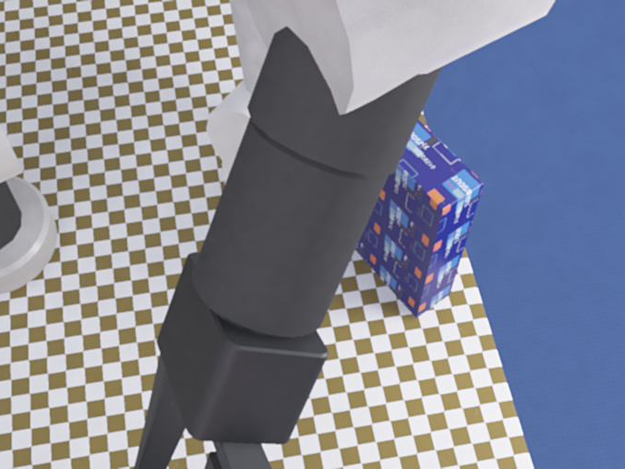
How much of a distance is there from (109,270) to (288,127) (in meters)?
0.500

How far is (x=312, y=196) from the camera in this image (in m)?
0.334

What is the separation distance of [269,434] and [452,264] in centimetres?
37.4

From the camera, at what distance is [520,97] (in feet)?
6.879

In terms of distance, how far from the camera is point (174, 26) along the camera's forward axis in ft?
3.075

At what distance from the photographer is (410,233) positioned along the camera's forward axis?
0.687m

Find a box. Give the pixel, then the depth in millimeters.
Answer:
(421, 222), 662 millimeters

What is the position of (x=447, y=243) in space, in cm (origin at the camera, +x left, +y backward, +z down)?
(-10.1, -68.0, 0.7)

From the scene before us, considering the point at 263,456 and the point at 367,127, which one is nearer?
the point at 367,127

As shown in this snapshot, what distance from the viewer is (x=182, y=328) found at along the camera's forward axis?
1.279 feet

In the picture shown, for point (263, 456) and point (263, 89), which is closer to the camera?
point (263, 89)

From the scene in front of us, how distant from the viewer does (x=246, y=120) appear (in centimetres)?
69.9

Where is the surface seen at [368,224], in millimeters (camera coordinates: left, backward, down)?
(-46, -746, -8)

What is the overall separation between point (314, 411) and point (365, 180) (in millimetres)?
423

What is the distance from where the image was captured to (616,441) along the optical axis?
168.4 centimetres

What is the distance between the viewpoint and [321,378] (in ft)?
2.437

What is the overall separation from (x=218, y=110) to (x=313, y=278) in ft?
1.272
